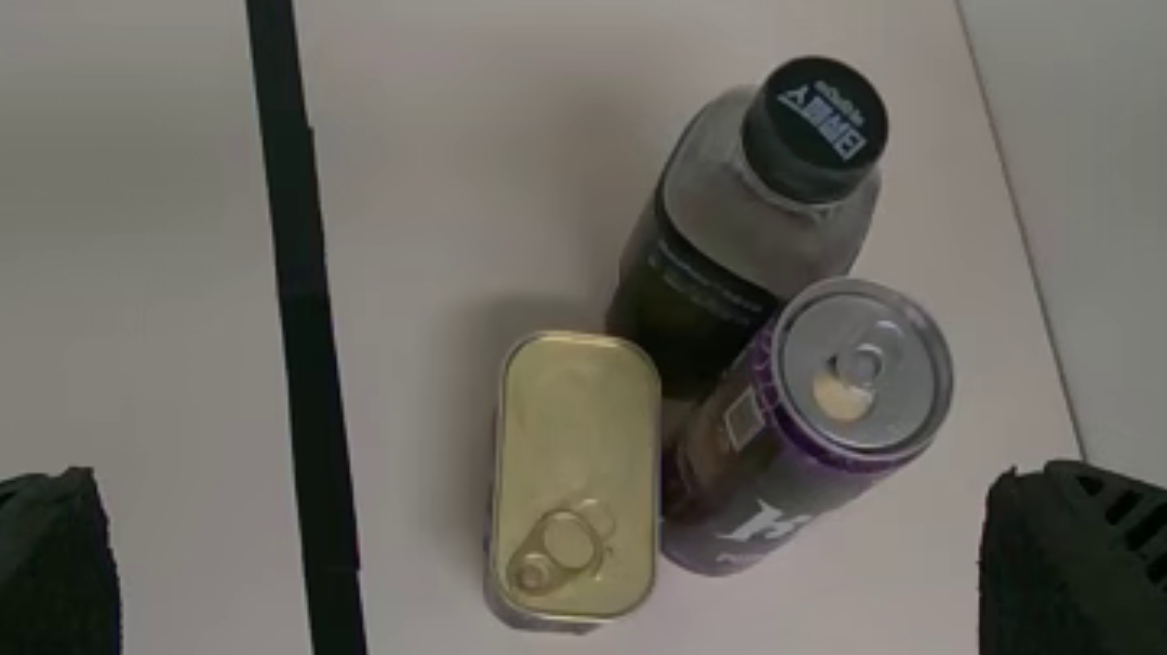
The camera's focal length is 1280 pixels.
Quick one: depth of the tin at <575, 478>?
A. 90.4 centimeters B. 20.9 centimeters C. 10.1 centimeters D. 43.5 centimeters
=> D
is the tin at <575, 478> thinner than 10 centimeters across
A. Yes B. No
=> A
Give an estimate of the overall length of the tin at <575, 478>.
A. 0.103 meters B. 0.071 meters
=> A
